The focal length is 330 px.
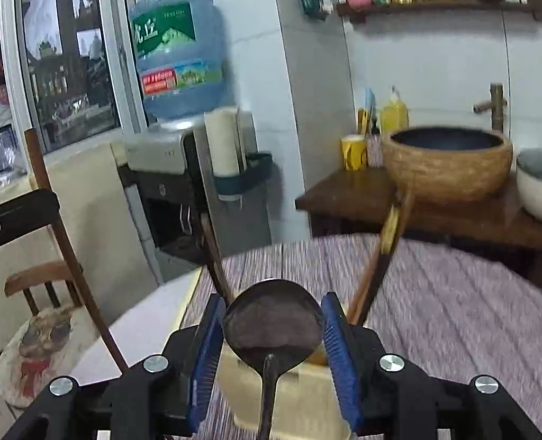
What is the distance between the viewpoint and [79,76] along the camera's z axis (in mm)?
883

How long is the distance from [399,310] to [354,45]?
0.98 meters

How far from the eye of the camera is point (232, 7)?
2.704 ft

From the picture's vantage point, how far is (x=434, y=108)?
97.0 centimetres

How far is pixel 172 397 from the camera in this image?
7.0cm

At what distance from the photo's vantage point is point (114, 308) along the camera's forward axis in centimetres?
101.7

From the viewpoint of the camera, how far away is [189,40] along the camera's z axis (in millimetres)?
765

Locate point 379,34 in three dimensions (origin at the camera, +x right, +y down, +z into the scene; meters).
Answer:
(0.383, -0.655, 0.967)

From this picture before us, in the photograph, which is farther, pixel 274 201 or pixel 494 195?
pixel 274 201

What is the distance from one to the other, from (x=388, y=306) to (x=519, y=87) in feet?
2.87

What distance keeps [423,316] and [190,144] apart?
662 millimetres

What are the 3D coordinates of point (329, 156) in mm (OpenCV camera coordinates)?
(193, -209, 1053)

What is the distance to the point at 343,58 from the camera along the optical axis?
1.05m

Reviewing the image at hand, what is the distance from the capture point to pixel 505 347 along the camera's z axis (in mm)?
329

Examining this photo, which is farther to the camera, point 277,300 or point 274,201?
point 274,201

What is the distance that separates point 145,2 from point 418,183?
86.5 cm

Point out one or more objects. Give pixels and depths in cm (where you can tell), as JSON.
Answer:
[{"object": "cream holder", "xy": [298, 412], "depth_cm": 25.3}, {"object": "chopstick", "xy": [60, 243]}, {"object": "table", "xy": [483, 327], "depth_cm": 37.3}, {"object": "dark metal spoon", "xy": [271, 332], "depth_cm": 11.1}]

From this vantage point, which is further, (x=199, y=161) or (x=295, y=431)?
(x=199, y=161)
